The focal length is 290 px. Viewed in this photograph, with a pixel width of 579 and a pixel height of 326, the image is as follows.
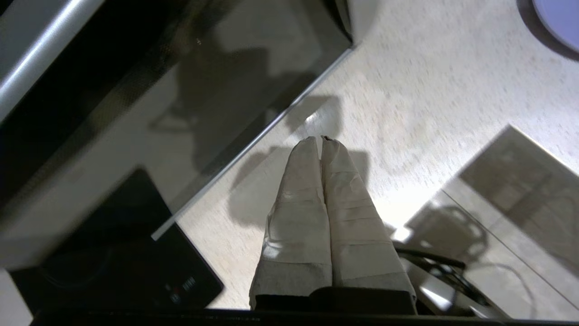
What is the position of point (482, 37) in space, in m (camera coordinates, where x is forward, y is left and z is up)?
(0.323, -0.215, 0.141)

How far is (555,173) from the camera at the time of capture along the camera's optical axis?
1.010 ft

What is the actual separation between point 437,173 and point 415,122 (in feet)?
0.207

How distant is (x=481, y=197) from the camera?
321mm

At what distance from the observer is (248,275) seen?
38.1cm

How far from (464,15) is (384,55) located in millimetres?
96

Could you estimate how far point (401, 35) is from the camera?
13.71 inches

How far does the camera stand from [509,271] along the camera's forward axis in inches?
12.55

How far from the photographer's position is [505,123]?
315 mm

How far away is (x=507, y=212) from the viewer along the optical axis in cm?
31.7

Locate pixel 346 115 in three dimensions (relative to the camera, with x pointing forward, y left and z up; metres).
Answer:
(0.361, -0.069, 0.059)

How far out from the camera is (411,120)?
339mm

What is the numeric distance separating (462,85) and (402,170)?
4.59 inches

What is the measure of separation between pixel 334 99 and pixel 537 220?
0.857 feet

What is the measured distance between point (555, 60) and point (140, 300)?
598 mm

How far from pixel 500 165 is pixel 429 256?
12.9 centimetres

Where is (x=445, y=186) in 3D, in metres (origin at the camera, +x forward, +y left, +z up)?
(0.327, -0.174, -0.026)

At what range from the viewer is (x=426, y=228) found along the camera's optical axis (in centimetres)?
33.2
